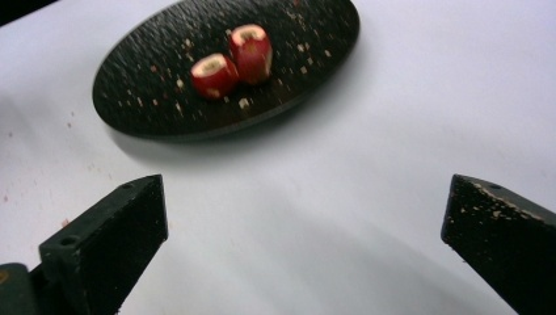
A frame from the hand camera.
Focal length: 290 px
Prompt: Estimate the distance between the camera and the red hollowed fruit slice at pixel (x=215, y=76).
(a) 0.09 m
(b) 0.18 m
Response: b

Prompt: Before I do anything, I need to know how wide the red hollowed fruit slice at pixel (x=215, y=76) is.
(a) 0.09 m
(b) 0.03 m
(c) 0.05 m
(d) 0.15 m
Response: b

